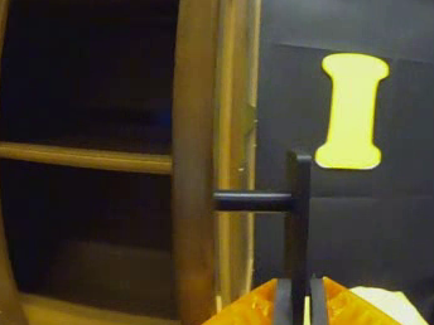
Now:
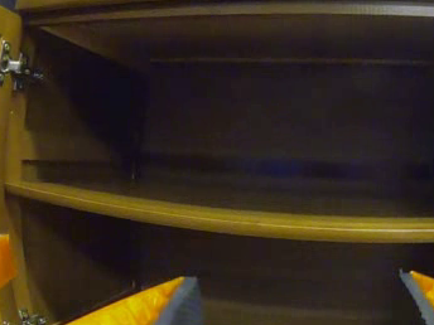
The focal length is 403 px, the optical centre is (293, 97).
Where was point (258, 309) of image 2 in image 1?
[97, 248]
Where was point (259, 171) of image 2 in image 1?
[83, 121]
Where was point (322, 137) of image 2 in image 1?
[135, 90]
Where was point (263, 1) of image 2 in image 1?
out of view
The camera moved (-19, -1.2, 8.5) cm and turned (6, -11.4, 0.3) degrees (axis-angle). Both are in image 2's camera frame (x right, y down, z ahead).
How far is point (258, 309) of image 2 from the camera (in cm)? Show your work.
Same point in image 1: (97, 248)
Lens distortion: too large to triangulate
Depth ≈ 64.0 cm
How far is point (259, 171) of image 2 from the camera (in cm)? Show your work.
Same point in image 1: (83, 121)
Lens distortion: too large to triangulate
Depth ≈ 64.2 cm
